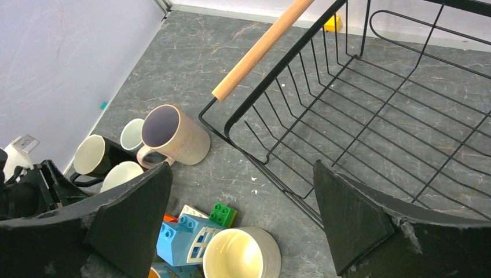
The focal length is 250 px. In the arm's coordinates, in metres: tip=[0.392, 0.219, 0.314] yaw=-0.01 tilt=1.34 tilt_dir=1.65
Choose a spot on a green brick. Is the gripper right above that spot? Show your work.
Green brick: pixel (222, 216)
Spot straight below the gripper: (308, 223)
Offset right in the image: about -0.136 m
Offset up in the image: about 0.012 m
Image right, in the arm's axes = (cos(yaw), sin(yaw)) = (cos(-0.01), sin(-0.01)) = (1.000, -0.010)
Image up, in the arm's axes = (-sin(yaw), cos(yaw)) = (0.010, 1.000)
Move = offset right * image right + offset up * image up = -0.136 * (1.000, -0.010) + 0.012 * (0.010, 1.000) = (-0.136, 0.013) m
New position = tip + move = (0.392, 0.219) + (-0.136, 0.013) = (0.256, 0.232) m
Length of the move = sqrt((-0.136)^2 + 0.013^2) = 0.137 m
Lined up (within 0.02 m)? 0.137 >= 0.02, so no
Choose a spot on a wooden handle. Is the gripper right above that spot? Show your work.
Wooden handle: pixel (290, 13)
Spot straight below the gripper: (308, 223)
Offset right in the image: about 0.030 m, after correcting for the viewing angle (in raw pixels, the point is left of the landing spot)
Offset up in the image: about 0.234 m
Image right, in the arm's axes = (cos(yaw), sin(yaw)) = (cos(-0.01), sin(-0.01)) = (1.000, -0.010)
Image up, in the arm's axes = (-sin(yaw), cos(yaw)) = (0.010, 1.000)
Move = offset right * image right + offset up * image up = 0.030 * (1.000, -0.010) + 0.234 * (0.010, 1.000) = (0.032, 0.234) m
New position = tip + move = (0.392, 0.219) + (0.032, 0.234) = (0.424, 0.453) m
Length of the move = sqrt(0.032^2 + 0.234^2) = 0.236 m
Lined up (within 0.02 m)? 0.236 >= 0.02, so no
